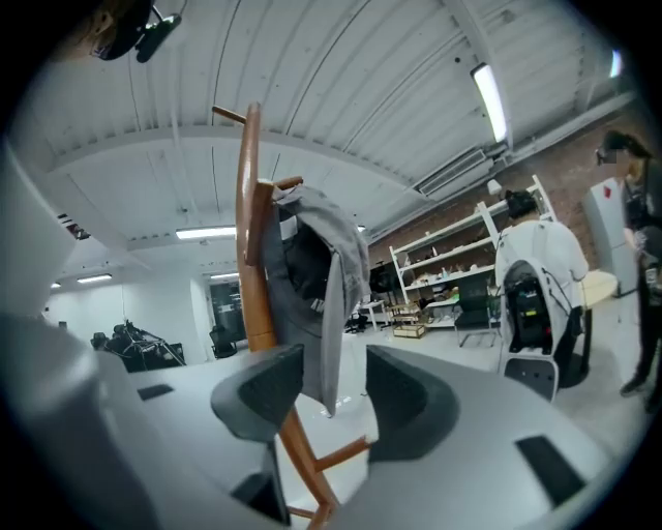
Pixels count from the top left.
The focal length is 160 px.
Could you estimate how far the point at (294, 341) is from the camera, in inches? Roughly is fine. 6in
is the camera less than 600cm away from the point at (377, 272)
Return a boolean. true
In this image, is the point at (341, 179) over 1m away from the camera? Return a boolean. true
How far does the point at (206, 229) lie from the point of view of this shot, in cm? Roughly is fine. 165cm
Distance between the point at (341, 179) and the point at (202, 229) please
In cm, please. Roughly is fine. 204cm
